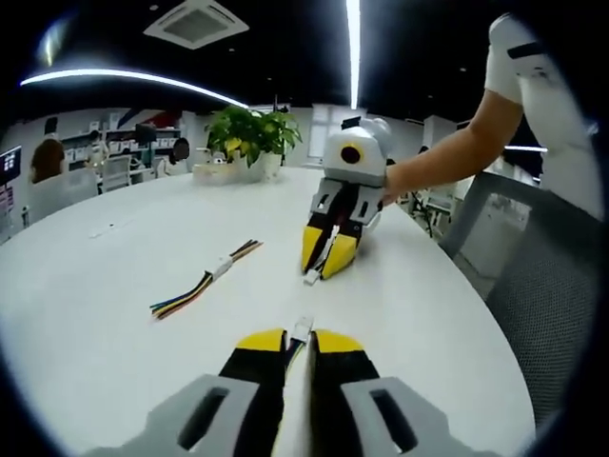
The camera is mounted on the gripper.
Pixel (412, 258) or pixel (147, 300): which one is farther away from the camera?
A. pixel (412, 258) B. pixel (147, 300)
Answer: A
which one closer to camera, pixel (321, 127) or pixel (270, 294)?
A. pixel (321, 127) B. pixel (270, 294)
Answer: B
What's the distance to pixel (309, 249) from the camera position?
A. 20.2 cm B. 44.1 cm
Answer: A
